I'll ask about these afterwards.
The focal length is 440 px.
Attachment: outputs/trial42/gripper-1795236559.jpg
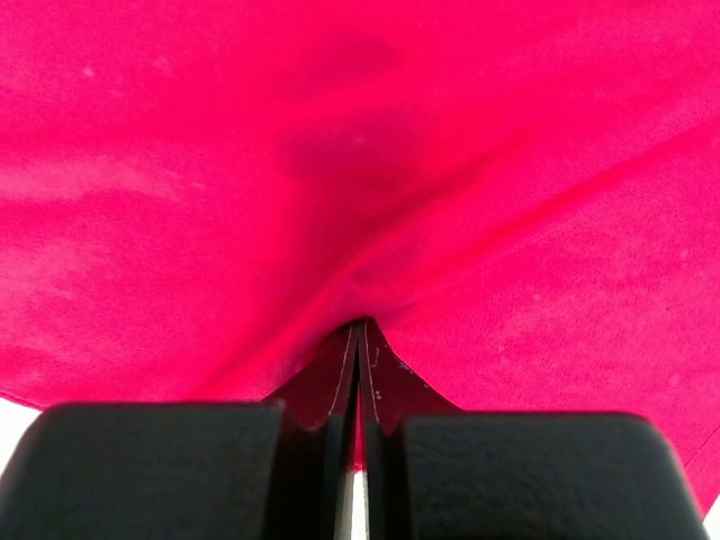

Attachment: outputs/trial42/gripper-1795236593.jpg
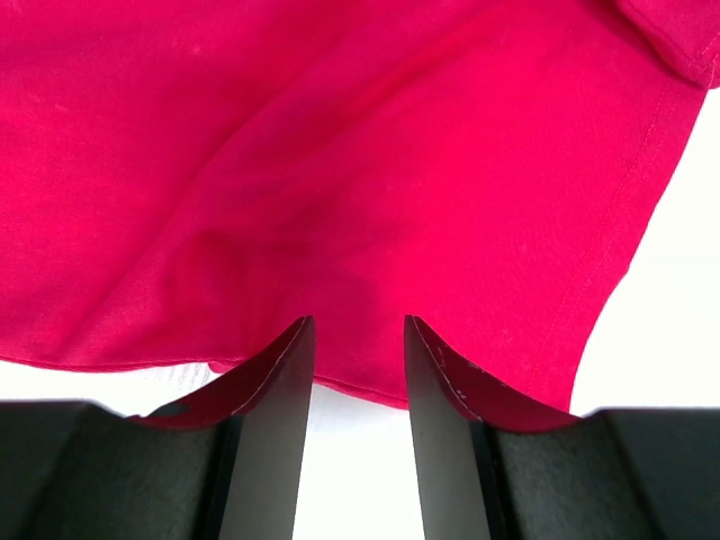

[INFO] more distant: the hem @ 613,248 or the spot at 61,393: The hem @ 613,248.
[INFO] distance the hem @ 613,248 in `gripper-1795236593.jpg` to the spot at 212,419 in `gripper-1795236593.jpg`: 19.8 centimeters.
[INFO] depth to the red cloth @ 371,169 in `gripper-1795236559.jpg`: 13.9 centimeters.
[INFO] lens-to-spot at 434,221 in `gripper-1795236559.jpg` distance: 14.1 centimeters.
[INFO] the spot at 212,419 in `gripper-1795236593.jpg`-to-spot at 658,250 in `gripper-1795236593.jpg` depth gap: 14.1 centimeters.
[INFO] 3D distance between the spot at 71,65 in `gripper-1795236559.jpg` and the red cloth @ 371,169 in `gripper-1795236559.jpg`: 9.4 centimeters.
